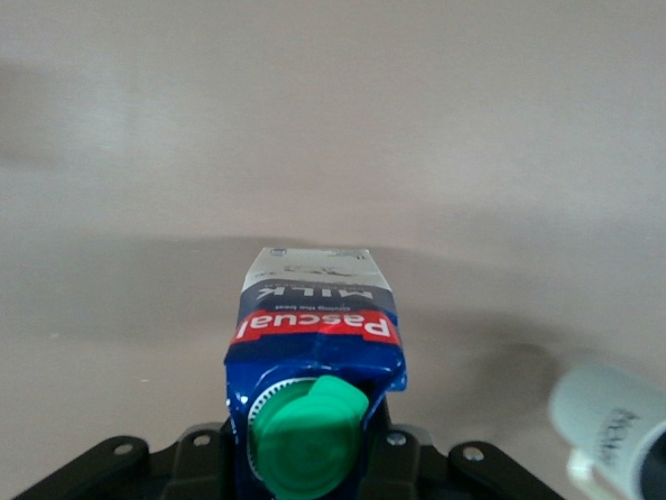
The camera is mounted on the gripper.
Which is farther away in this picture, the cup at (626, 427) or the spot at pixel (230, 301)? The spot at pixel (230, 301)
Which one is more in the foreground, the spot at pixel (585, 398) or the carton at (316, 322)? The carton at (316, 322)
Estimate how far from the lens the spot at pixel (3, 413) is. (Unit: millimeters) About 387 mm
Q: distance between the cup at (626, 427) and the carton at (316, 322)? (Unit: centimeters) About 28.8 cm
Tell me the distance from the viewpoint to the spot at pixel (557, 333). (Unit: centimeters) About 41.5 cm
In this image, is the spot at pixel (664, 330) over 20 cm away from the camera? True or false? True
